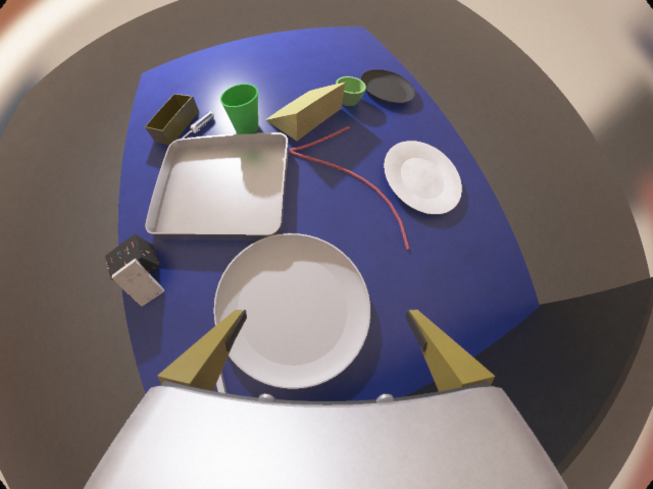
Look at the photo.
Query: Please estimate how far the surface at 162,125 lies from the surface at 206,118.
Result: Approximately 5 in.
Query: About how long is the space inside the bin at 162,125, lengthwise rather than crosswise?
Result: Approximately 4 in.
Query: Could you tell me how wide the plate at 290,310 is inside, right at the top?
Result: Approximately 10 in.
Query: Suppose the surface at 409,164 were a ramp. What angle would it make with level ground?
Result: Approximately 2°.
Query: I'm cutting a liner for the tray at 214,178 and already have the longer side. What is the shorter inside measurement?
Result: Approximately 8 in.
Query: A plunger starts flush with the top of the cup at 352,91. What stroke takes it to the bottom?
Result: Approximately 2 in.
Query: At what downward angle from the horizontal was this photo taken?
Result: Approximately 72°.
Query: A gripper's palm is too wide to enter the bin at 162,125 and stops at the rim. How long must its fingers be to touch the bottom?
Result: Approximately 2 in.
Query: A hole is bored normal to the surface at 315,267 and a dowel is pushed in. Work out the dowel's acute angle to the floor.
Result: Approximately 89°.
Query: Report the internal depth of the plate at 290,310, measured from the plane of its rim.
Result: Approximately 1 in.
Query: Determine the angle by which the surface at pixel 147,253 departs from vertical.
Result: Approximately 0°.
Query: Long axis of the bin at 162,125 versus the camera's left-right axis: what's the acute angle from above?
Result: Approximately 69°.
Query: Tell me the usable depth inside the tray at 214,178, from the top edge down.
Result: Approximately 1 in.
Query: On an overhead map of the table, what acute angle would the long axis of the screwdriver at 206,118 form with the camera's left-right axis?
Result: Approximately 52°.
